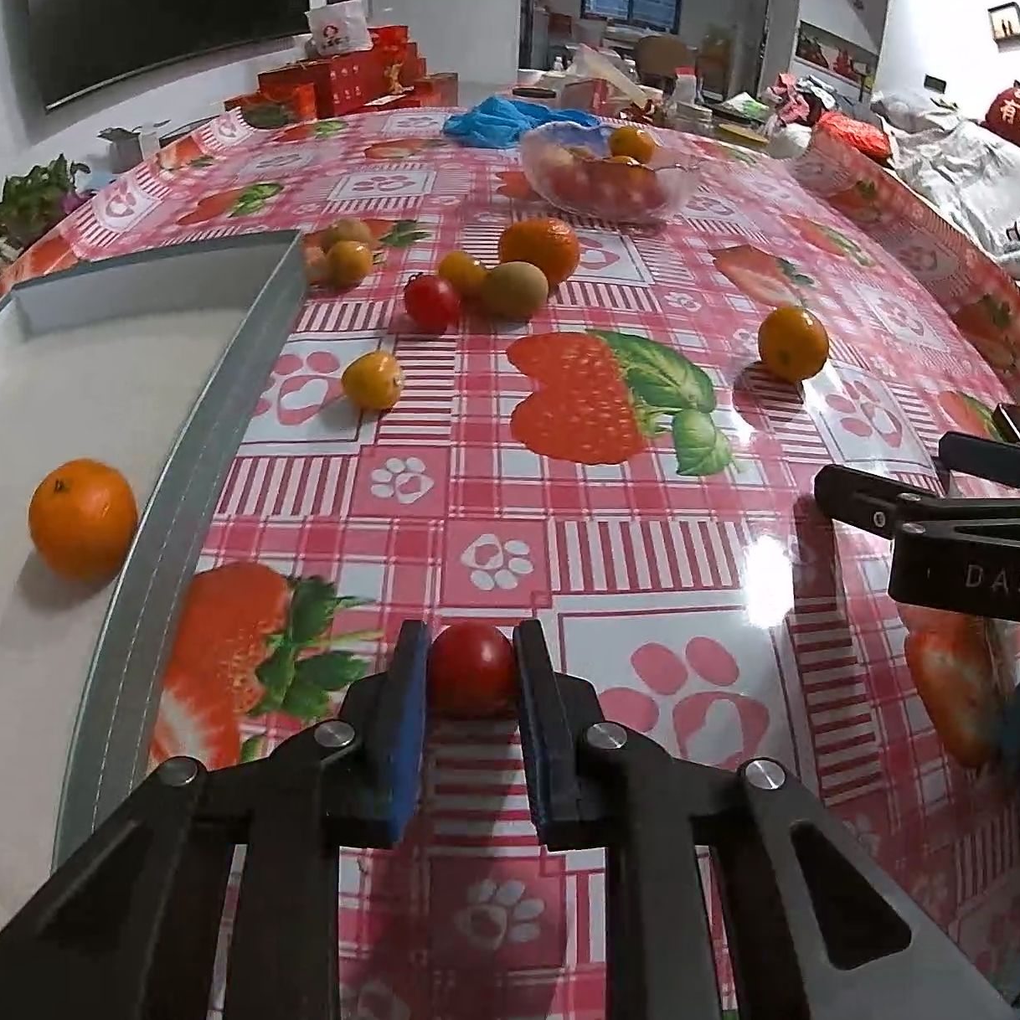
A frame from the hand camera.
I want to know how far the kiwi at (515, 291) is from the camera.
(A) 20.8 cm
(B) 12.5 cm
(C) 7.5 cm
A
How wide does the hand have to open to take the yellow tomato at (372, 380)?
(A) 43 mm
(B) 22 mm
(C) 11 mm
B
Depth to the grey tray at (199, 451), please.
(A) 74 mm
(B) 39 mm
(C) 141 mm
C
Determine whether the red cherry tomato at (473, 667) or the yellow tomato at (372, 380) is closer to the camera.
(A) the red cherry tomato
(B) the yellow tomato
A
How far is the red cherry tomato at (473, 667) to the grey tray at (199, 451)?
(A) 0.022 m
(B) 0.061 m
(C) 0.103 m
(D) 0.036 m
C
